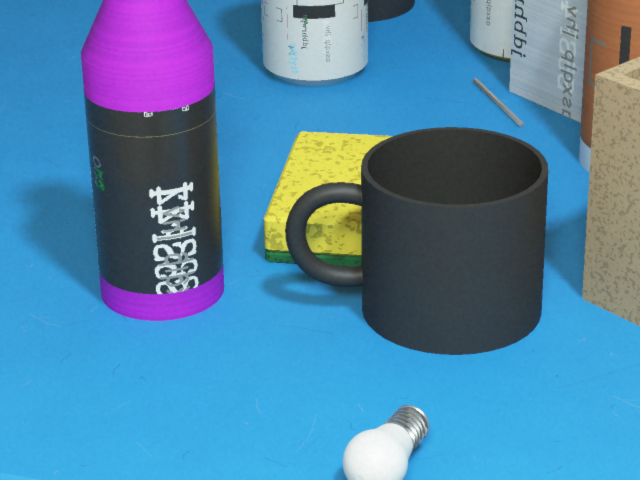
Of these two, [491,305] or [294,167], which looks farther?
[294,167]

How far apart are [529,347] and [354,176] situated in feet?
0.521

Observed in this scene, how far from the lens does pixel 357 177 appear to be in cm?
95.6

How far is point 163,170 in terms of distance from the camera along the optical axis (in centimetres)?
84.0

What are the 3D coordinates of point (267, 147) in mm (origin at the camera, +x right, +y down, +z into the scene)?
(-31, -54, 1054)

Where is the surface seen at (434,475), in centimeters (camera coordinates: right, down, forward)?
(4.8, 10.0, 75.9)

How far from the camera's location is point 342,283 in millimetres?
872

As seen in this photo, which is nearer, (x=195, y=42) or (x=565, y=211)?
(x=195, y=42)

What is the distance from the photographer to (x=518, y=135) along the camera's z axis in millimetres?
1063

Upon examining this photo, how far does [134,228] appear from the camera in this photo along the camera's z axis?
33.65 inches

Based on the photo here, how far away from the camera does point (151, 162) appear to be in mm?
837

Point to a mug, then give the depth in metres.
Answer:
[441, 250], 0.820 metres

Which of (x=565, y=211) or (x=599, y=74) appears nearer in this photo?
(x=599, y=74)

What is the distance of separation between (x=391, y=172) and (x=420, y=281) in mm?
74

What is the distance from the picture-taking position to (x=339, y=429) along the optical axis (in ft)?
2.595

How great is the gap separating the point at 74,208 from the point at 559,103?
0.304m

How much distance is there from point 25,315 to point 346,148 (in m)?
0.210

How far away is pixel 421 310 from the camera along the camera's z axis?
0.838 meters
